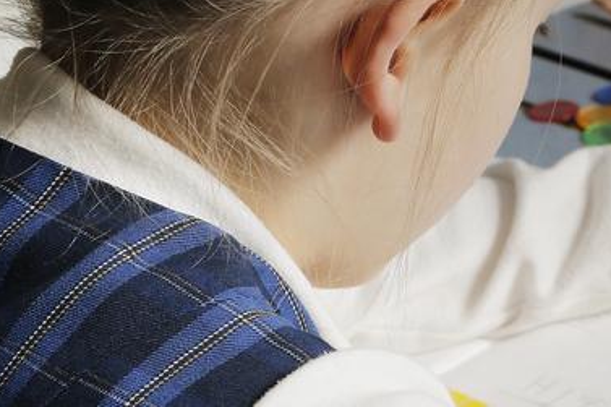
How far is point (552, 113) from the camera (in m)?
1.088
